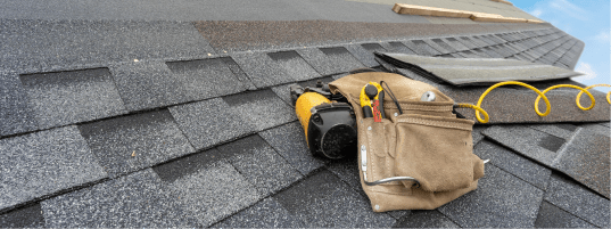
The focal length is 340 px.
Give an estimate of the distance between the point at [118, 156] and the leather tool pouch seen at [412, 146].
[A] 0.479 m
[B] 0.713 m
A
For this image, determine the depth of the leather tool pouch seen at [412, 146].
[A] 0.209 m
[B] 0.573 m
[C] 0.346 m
B
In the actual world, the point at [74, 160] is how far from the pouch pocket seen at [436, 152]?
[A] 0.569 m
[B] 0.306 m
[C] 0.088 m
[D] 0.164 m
A
